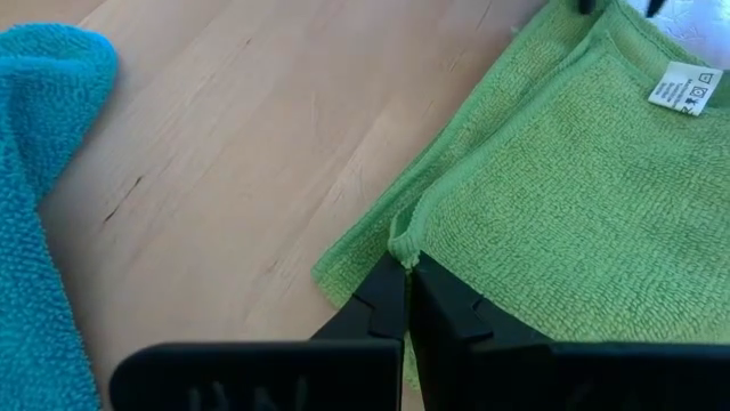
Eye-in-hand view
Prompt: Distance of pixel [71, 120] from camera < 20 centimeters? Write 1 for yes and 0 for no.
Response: 1

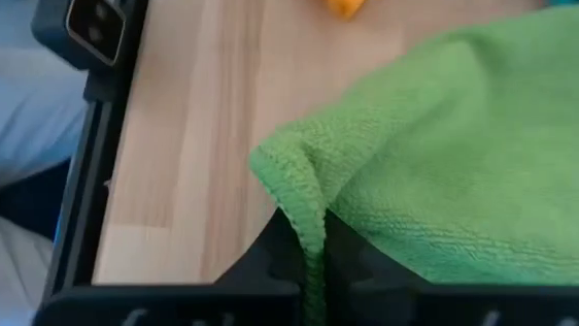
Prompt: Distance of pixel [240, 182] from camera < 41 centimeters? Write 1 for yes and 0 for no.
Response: 1

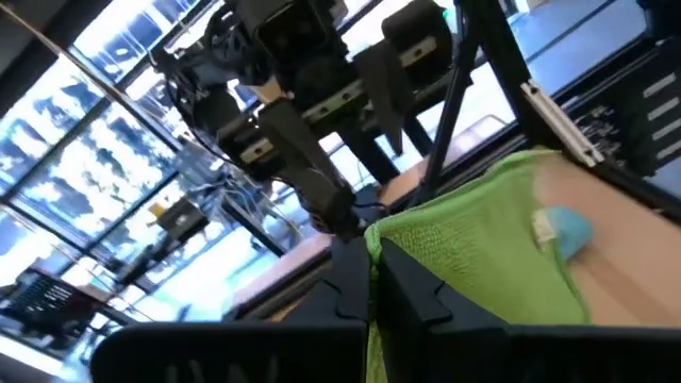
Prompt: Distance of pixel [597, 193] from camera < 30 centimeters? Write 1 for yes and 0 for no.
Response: 0

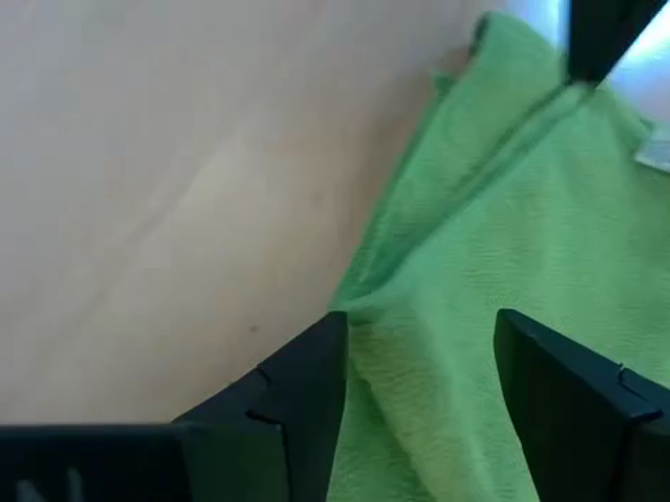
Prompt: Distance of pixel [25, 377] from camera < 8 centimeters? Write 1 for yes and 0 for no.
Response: 0

